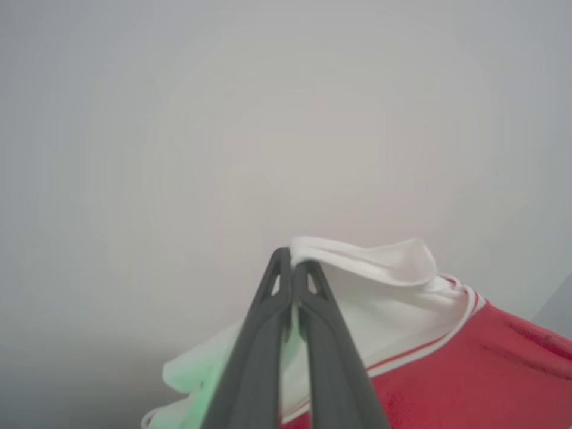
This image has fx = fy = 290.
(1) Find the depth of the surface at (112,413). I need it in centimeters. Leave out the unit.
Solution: 41.2
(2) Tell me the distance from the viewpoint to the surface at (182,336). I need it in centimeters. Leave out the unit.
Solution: 37.5
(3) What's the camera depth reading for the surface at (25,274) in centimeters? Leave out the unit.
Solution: 33.6
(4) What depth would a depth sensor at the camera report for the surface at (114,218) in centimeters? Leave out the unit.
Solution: 31.9
